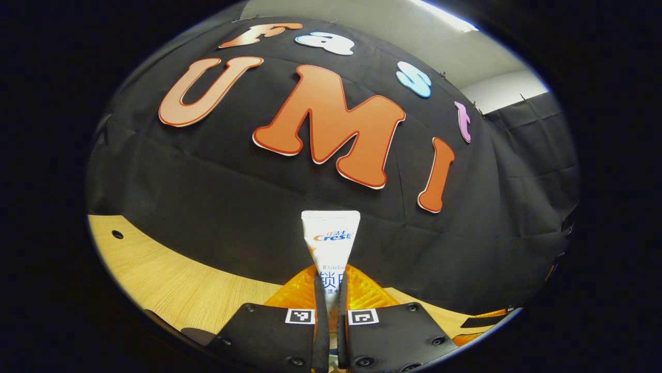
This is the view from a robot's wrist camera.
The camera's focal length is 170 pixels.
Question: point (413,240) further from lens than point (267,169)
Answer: yes

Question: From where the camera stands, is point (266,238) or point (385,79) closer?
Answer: point (266,238)

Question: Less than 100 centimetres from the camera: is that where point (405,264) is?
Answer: yes

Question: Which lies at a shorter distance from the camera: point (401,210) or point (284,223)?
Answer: point (284,223)

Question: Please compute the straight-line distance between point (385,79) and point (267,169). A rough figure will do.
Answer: roughly 58 centimetres

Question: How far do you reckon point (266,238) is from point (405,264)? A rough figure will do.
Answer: roughly 51 centimetres

